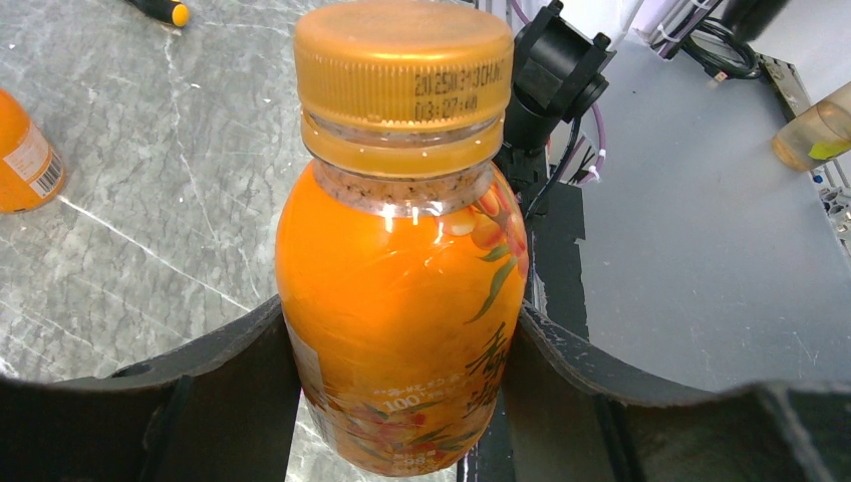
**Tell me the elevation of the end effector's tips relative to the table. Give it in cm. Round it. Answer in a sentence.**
The tips are 21 centimetres up.

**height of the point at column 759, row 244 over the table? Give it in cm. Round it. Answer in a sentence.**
It's 0 centimetres up.

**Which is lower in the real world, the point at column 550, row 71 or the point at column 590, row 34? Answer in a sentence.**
The point at column 550, row 71 is lower.

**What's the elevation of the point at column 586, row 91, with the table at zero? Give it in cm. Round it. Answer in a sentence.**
It's 12 centimetres up.

